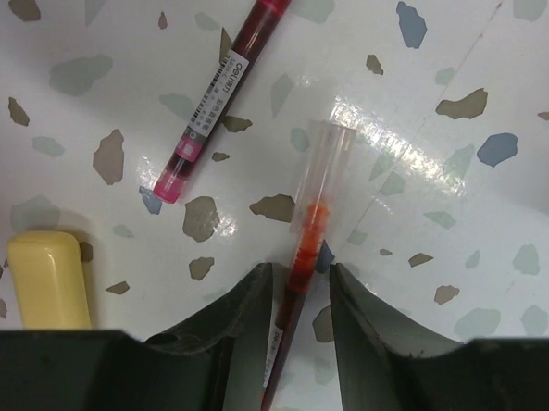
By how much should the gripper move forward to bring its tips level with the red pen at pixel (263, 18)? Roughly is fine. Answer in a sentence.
The axial distance from the jaws to the red pen at pixel (263, 18) is 0.05 metres.
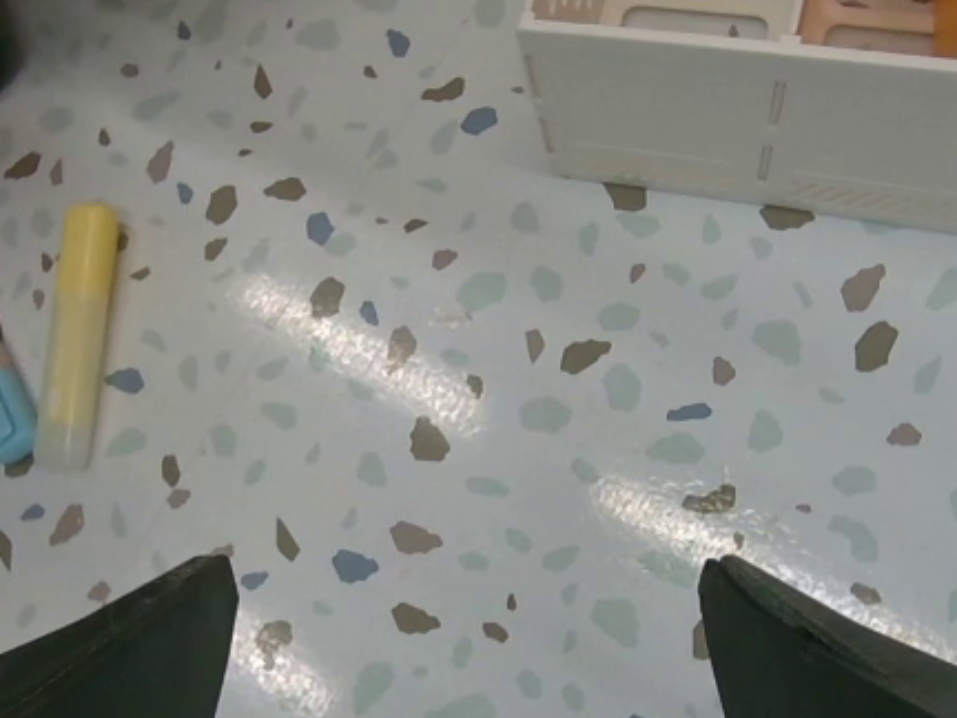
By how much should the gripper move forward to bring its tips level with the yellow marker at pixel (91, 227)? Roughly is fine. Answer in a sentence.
The axial distance from the jaws to the yellow marker at pixel (91, 227) is 0.24 metres.
